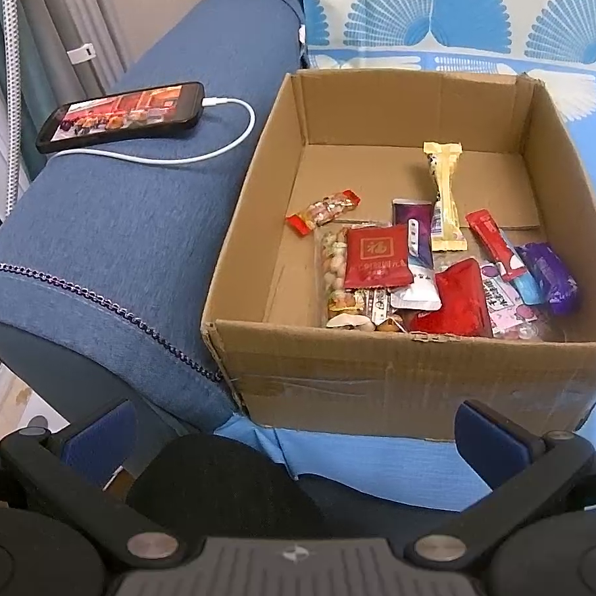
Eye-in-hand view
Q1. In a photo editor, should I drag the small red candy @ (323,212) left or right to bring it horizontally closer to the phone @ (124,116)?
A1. Left.

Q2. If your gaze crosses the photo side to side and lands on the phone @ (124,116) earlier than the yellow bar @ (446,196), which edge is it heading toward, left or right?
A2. Right.

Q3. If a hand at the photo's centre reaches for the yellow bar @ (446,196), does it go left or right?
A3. Right.

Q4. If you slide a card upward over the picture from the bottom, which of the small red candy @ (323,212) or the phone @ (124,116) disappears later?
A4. The phone.

